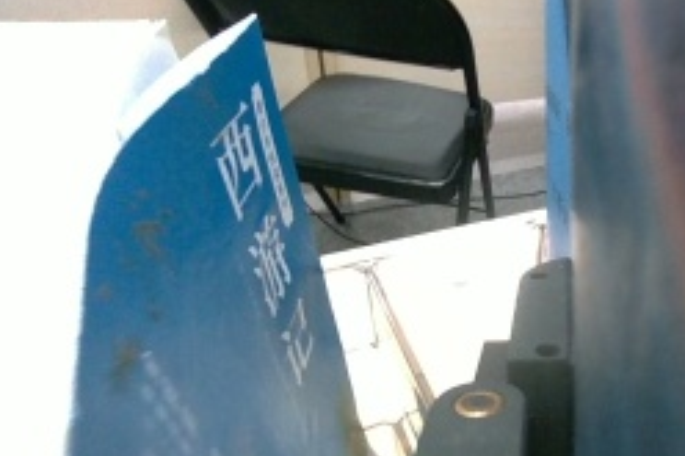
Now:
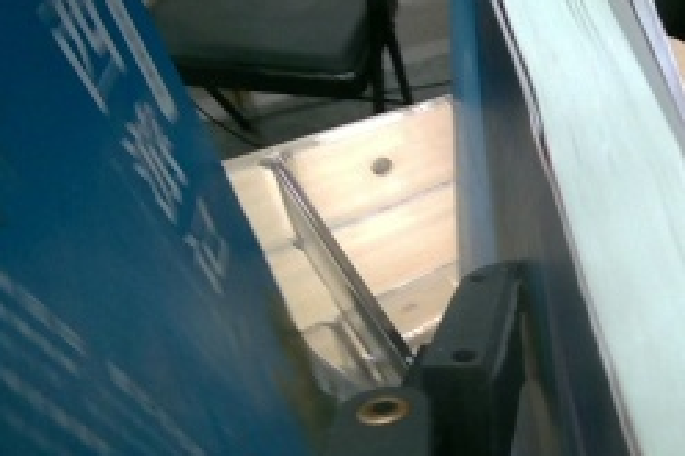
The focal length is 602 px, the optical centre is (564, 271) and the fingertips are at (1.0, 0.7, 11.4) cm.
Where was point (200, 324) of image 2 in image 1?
[281, 414]
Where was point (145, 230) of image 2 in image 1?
[253, 326]
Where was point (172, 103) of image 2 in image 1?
[292, 213]
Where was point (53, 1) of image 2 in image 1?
[224, 136]
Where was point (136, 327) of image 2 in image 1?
[235, 415]
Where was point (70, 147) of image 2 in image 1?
[210, 255]
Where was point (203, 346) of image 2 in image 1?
[281, 435]
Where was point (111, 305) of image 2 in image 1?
[215, 398]
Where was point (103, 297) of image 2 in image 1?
[210, 390]
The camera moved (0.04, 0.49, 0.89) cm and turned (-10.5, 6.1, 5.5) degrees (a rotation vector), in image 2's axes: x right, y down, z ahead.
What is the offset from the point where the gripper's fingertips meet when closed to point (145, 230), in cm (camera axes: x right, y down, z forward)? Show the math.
Same point in image 1: (253, 326)
Lens distortion: small, but the point shifts too little to triangulate reliably
Depth ≈ 13.9 cm
Right of the camera = (x − centre x) × depth / focal length = (145 − 564) × 13.9 / 602 = -9.7 cm
Down from the camera = (y − centre y) × depth / focal length = (230 − 271) × 13.9 / 602 = -0.9 cm
From the fingertips = (right, down, depth) − fingertips = (-9.7, -0.9, 13.9) − (1.0, 0.7, 11.4) = (-10.7, -1.6, 2.5) cm
Would the fingertips close on that exact spot? no
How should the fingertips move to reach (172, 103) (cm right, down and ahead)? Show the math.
Same point in image 1: (292, 213)
Lens distortion: small, but the point shifts too little to triangulate reliably
Depth ≈ 17.2 cm
Right of the camera = (x − centre x) × depth / focal length = (172 − 564) × 17.2 / 602 = -11.2 cm
Down from the camera = (y − centre y) × depth / focal length = (103 − 271) × 17.2 / 602 = -4.8 cm
From the fingertips = (right, down, depth) − fingertips = (-11.2, -4.8, 17.2) − (1.0, 0.7, 11.4) = (-12.2, -5.5, 5.8) cm
Would the fingertips close on that exact spot? no
